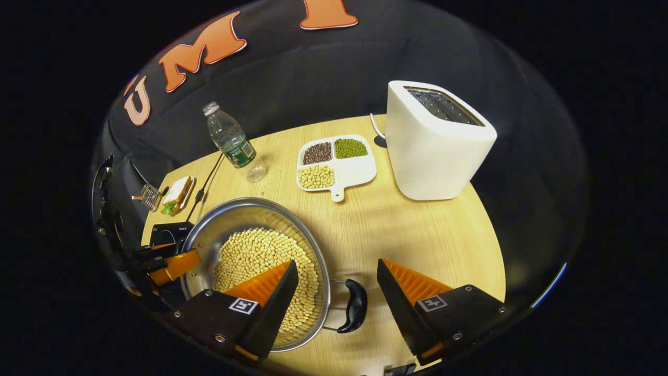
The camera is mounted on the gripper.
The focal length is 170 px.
depth to the spot at pixel 356,279: 8.8in.
the spot at pixel 461,129-the spot at pixel 251,209 closer to camera: The spot at pixel 461,129.
estimated depth of the spot at pixel 286,200: 13.4in.
